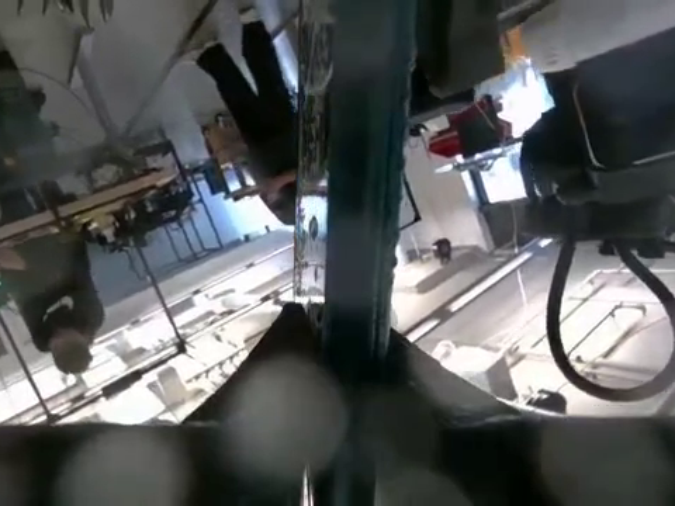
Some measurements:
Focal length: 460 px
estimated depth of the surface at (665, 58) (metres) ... 0.18
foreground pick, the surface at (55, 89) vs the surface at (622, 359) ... surface at (55, 89)
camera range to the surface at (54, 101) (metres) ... 2.46
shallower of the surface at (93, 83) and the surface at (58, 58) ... surface at (58, 58)
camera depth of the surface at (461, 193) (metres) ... 5.05
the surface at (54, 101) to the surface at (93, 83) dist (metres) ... 0.28
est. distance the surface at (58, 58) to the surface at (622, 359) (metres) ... 4.13
